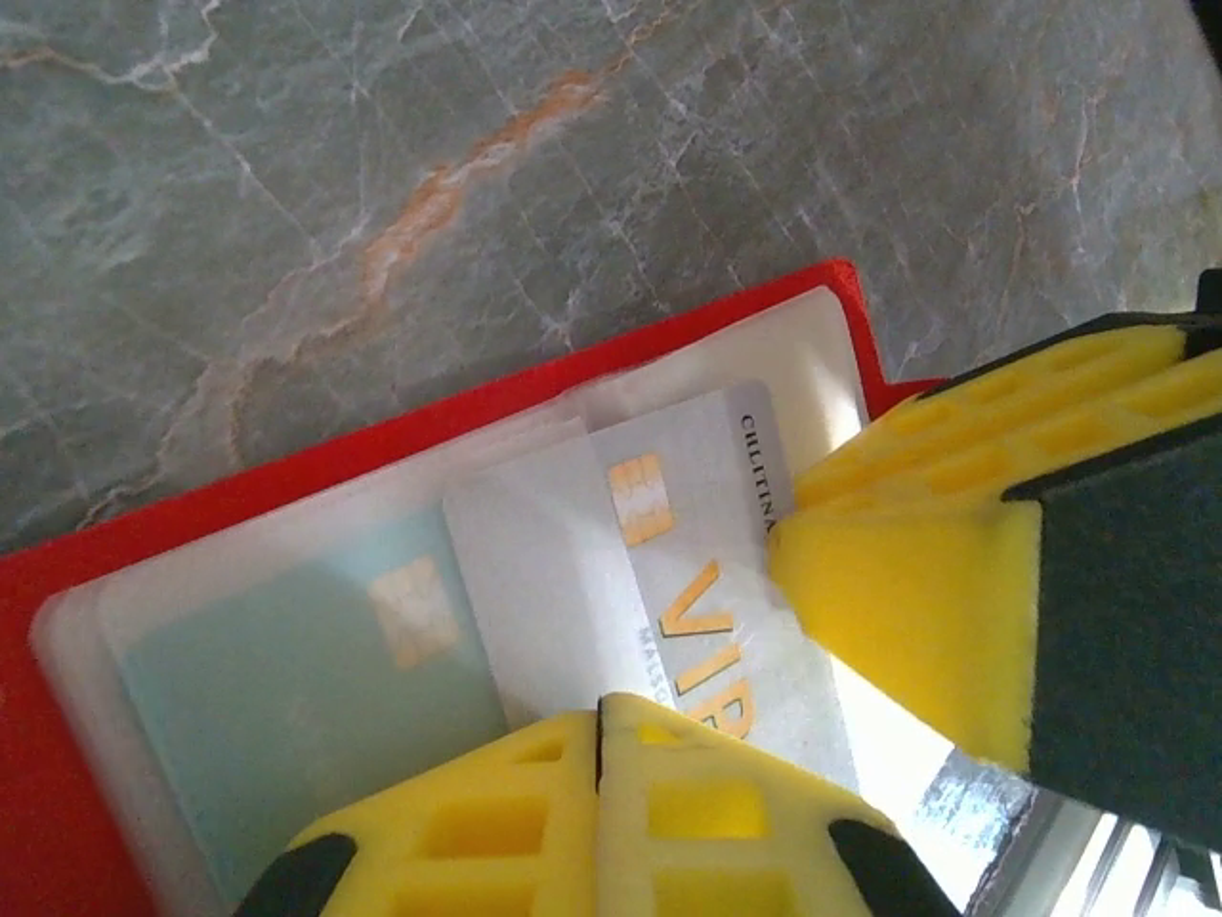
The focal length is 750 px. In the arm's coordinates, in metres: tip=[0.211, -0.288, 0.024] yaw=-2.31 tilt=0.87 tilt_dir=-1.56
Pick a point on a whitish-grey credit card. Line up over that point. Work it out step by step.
Whitish-grey credit card: at (631, 575)
Where the gripper would land: (541, 716)
Error right in the picture ≈ 0.004 m
Error up in the picture ≈ 0.020 m
Picture right, in the arm's axes = (cos(yaw), sin(yaw)) = (cos(-2.31), sin(-2.31)) = (-0.674, -0.739)
Picture up, in the arm's axes = (-sin(yaw), cos(yaw)) = (0.739, -0.674)
Move = error right × picture right + error up × picture up = 0.004 × (-0.674, -0.739) + 0.020 × (0.739, -0.674) = (0.012, -0.016) m
Target = tip + move = (0.211, -0.288) + (0.012, -0.016) = (0.223, -0.304) m
Length of the move = √(0.012² + (-0.016)²) = 0.02000 m
Already lined up (within 0.02 m)? 0.02000 ≥ 0.02, so no
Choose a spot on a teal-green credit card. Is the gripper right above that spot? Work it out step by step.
Teal-green credit card: at (289, 690)
Where the gripper would land: (541, 716)
Error right in the picture ≈ -0.036 m
Error up in the picture ≈ 0.010 m
Picture right, in the arm's axes = (cos(yaw), sin(yaw)) = (cos(-2.31), sin(-2.31)) = (-0.674, -0.739)
Picture up, in the arm's axes = (-sin(yaw), cos(yaw)) = (0.739, -0.674)
Move = error right × picture right + error up × picture up = -0.036 × (-0.674, -0.739) + 0.010 × (0.739, -0.674) = (0.032, 0.020) m
Target = tip + move = (0.211, -0.288) + (0.032, 0.020) = (0.243, -0.268) m
Length of the move = √(0.032² + 0.020²) = 0.038 m
Lined up (within 0.02 m)? 0.038 ≥ 0.02, so no
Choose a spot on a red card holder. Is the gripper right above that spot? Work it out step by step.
Red card holder: at (480, 409)
Where the gripper would land: (541, 716)
Error right in the picture ≈ -0.011 m
Error up in the picture ≈ 0.042 m
Picture right, in the arm's axes = (cos(yaw), sin(yaw)) = (cos(-2.31), sin(-2.31)) = (-0.674, -0.739)
Picture up, in the arm's axes = (-sin(yaw), cos(yaw)) = (0.739, -0.674)
Move = error right × picture right + error up × picture up = -0.011 × (-0.674, -0.739) + 0.042 × (0.739, -0.674) = (0.038, -0.020) m
Target = tip + move = (0.211, -0.288) + (0.038, -0.020) = (0.249, -0.308) m
Length of the move = √(0.038² + (-0.020)²) = 0.043 m
Lined up (within 0.02 m)? 0.043 ≥ 0.02, so no
